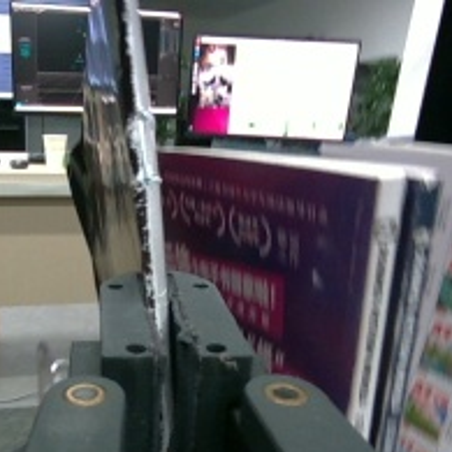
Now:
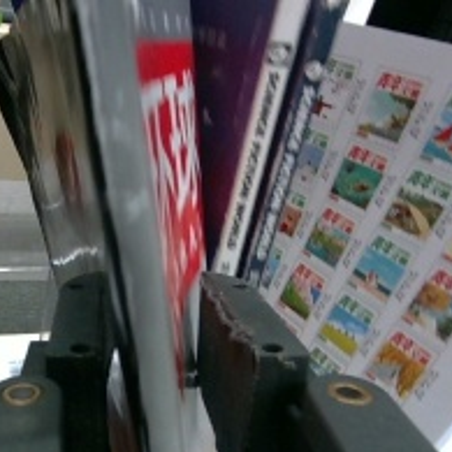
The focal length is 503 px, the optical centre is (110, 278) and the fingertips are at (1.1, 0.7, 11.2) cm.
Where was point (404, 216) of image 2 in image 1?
out of view
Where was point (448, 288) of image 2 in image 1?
out of view
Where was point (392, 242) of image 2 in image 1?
out of view
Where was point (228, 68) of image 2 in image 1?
[334, 240]
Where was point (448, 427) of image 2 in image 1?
out of view
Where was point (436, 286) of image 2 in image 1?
out of view
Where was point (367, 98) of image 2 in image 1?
out of view
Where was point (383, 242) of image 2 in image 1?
out of view
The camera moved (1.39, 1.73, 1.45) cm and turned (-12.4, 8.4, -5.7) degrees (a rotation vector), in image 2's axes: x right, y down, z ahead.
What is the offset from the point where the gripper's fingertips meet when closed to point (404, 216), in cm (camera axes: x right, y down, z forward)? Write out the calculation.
Same point in image 1: out of view, so can't triangulate
Estimated depth ≈ 24.4 cm
Right of the camera = (x − centre x) × depth ÷ focal length = (404 − 110) × 24.4 ÷ 503 = 14.3 cm
Down from the camera = (y − centre y) × depth ÷ focal length = (216 − 278) × 24.4 ÷ 503 = -3.0 cm
Offset = (right, down, depth) − fingertips = (14.3, -3.0, 24.4) − (1.1, 0.7, 11.2) = (13.2, -3.7, 13.2) cm
Would closing now pinch that exact spot? no
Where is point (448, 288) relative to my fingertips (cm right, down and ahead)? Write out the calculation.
Same point in image 1: out of view, so can't triangulate
Estimated depth ≈ 23.1 cm
Right of the camera ≈ 15.7 cm
Down from the camera ≈ 0.5 cm
Offset = (right, down, depth) − fingertips = (15.7, 0.5, 23.1) − (1.1, 0.7, 11.2) = (14.6, -0.2, 11.9) cm
Would closing now pinch that exact spot? no
